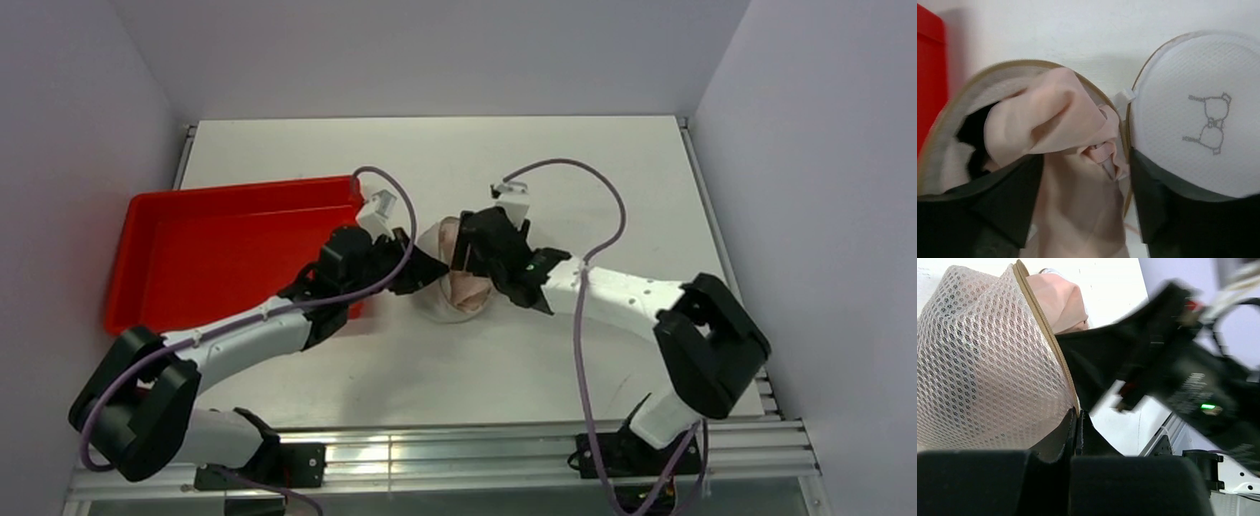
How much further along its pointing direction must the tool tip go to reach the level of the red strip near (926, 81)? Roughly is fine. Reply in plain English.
Around 12 centimetres forward.

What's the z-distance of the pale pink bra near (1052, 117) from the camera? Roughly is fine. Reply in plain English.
Roughly 11 centimetres.

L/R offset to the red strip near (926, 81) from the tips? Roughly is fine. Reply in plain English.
Probably 20 centimetres left.

